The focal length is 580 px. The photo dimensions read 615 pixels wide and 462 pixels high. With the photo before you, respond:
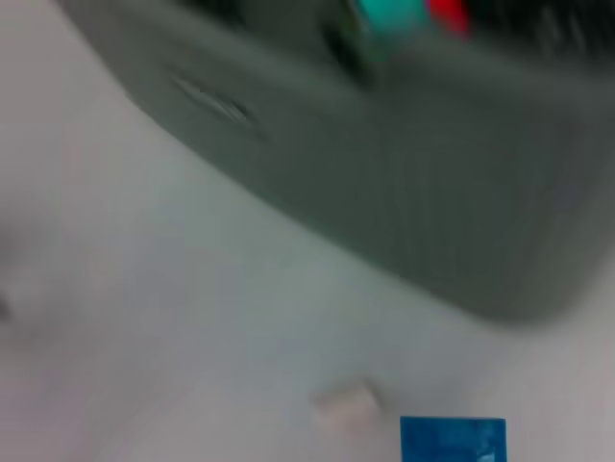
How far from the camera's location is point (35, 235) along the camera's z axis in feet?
1.289

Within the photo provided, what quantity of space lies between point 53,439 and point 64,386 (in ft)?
0.097

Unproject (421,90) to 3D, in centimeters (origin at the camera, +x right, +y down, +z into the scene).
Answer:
(3.0, -3.9, 16.2)

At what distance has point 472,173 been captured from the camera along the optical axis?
0.190 metres

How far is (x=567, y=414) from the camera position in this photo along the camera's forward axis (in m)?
0.292

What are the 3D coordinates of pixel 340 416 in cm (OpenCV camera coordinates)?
(1.5, 9.8, 31.3)

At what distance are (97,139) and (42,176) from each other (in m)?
0.046

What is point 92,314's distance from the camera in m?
0.362

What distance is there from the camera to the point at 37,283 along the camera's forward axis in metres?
0.378

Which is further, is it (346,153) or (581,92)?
(346,153)

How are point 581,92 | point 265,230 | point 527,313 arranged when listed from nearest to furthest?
point 581,92 < point 527,313 < point 265,230

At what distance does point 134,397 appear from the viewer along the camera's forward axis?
0.337 m

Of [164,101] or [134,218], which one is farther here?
[134,218]

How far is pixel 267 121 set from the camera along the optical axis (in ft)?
0.802

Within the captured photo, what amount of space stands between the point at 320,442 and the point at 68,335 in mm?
169

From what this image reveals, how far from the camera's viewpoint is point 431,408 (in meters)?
0.306

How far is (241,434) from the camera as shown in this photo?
0.318 m

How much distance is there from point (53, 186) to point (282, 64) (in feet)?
0.894

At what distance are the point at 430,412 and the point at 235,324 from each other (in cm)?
12.0

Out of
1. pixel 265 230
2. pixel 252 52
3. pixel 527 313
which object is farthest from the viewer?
pixel 265 230

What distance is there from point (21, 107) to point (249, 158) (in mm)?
238

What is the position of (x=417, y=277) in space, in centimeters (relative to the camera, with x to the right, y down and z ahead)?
(5.7, 2.4, 31.6)
